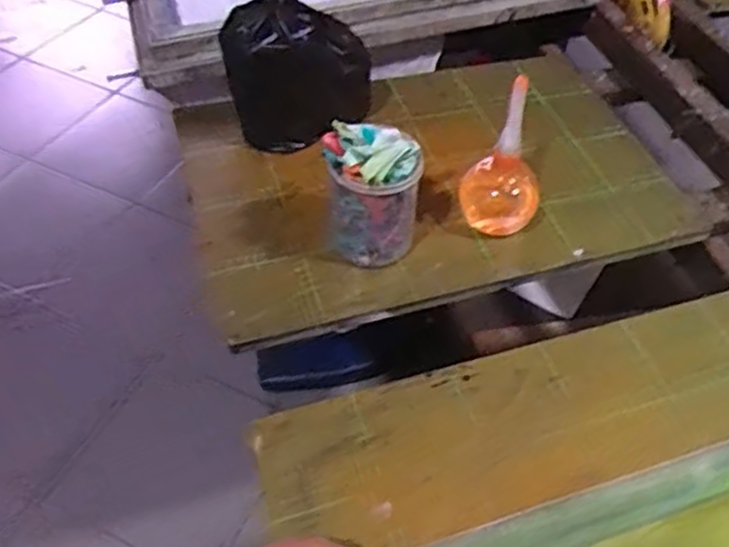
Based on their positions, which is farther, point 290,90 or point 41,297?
point 41,297

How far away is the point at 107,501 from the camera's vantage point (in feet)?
5.409

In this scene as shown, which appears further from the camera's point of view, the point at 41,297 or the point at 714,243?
the point at 41,297

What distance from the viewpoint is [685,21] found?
3.558 feet

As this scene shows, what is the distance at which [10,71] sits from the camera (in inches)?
98.66

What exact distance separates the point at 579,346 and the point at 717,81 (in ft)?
1.800

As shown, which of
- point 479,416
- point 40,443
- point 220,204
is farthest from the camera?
point 40,443

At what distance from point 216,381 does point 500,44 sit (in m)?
0.966

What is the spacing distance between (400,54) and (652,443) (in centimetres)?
67.4

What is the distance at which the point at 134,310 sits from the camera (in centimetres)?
187.1

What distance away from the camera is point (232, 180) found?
2.860 feet

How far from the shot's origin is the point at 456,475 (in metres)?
0.638

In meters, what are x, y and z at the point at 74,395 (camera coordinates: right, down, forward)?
(-0.679, 0.285, 1.756)

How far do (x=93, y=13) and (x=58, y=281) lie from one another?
105.7cm

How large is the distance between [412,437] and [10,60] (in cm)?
242.0

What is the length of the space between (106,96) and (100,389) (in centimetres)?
107.2

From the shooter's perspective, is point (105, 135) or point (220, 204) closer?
point (220, 204)

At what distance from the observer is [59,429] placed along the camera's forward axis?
1.748m

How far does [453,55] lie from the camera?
1102 mm

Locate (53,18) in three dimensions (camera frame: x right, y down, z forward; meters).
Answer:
(-1.069, -0.881, 2.549)

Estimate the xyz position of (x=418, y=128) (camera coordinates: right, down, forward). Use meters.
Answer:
(0.075, -0.197, 0.973)

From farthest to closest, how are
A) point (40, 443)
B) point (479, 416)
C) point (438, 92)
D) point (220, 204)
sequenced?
point (40, 443)
point (438, 92)
point (220, 204)
point (479, 416)

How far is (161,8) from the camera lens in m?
1.079
